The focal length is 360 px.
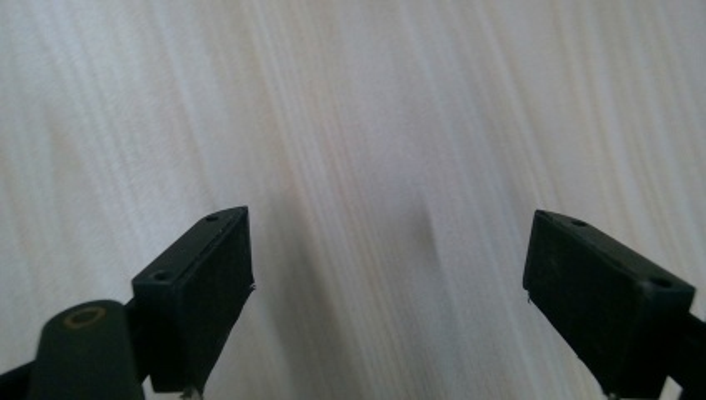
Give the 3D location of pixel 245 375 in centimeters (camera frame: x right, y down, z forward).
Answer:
(-3.6, 5.9, 12.0)

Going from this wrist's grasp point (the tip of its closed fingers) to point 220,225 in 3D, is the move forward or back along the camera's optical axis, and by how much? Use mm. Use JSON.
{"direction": "back", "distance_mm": 29}

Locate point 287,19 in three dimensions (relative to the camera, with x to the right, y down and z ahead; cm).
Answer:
(-2.3, -6.3, 12.5)

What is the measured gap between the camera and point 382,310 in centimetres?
12.8

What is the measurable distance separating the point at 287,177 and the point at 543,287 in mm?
83

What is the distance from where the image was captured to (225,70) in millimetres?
121

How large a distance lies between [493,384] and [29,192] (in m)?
0.17

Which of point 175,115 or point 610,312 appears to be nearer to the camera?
point 610,312

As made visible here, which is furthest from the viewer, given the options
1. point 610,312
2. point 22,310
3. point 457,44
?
point 457,44

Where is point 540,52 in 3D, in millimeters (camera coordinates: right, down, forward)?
(74, -58, 142)

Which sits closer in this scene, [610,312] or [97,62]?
[610,312]

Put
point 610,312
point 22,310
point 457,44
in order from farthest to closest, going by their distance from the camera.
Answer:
1. point 457,44
2. point 22,310
3. point 610,312

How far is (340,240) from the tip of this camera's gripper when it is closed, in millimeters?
21

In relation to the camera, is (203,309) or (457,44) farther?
(457,44)

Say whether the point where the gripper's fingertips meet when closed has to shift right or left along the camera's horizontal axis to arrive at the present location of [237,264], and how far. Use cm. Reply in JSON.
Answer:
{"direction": "left", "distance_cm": 3.7}

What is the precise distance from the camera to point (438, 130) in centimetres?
13.4

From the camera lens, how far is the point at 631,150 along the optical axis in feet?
0.48

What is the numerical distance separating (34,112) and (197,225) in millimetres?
76

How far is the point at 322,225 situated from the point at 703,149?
16.6 centimetres

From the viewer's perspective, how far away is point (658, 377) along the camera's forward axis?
6.4cm

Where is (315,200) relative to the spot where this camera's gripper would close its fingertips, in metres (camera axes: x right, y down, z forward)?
(-0.022, -0.006, 0.013)

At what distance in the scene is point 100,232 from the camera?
4.46 inches

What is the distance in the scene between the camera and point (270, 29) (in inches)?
4.88

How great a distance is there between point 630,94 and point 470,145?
7.5 cm

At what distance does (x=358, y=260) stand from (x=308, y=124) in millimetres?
51

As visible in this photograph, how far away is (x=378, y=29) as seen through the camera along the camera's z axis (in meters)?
0.13

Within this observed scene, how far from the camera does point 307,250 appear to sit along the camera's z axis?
12.4 cm
